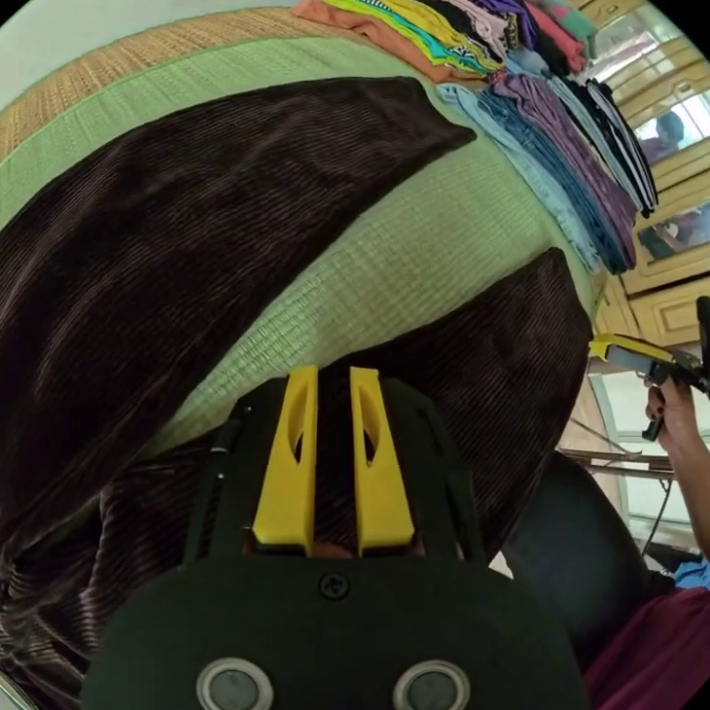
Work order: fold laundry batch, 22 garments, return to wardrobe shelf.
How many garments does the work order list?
22 garments
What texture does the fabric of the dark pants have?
It has fine ridges running along it, like corduroy.
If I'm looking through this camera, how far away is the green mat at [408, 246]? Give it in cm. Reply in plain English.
The green mat at [408, 246] has a depth from the camera of 32.1 cm.
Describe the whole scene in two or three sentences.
A pair of dark brown pants is spread out on a green woven surface, with a black gripper with yellow fingers in front of it. Stacks of folded clothes in many colours sit beyond the pants. On the right, a hand holds another device with a yellow tip, near wooden cabinets.
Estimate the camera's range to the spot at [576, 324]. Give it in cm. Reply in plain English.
The spot at [576, 324] sits 40.6 cm from the camera.
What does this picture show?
It shows a gripper with yellow fingers over dark pants laid out near piles of folded clothing.
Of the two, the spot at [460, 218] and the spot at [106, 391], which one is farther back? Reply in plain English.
Comparing how far the spot at [460, 218] and the spot at [106, 391] are from the camera, the farther is the spot at [460, 218].
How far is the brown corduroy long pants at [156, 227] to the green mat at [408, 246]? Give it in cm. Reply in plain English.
Measured in 3D, the distance from the brown corduroy long pants at [156, 227] to the green mat at [408, 246] is 28.2 cm.
